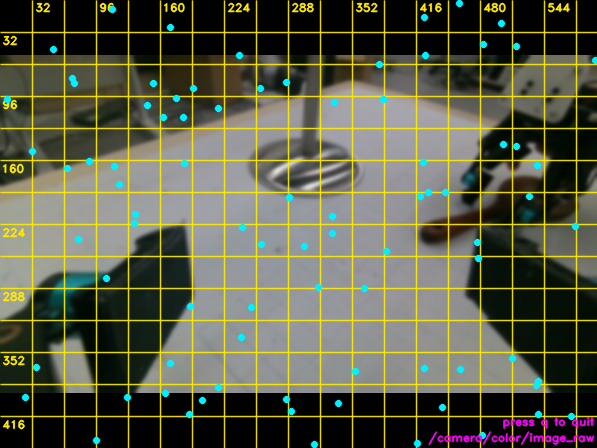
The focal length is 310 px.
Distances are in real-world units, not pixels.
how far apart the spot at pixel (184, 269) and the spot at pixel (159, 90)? 2788 mm
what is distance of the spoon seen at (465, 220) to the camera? 314 mm
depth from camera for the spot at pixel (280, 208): 331 mm
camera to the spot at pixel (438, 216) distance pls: 337 mm
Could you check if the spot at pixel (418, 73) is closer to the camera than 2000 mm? no
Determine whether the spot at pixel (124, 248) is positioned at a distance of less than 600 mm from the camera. yes
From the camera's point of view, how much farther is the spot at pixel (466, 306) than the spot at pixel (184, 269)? 165 mm
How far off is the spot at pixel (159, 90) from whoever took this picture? 2419 mm
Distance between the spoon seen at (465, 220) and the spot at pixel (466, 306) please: 104 mm
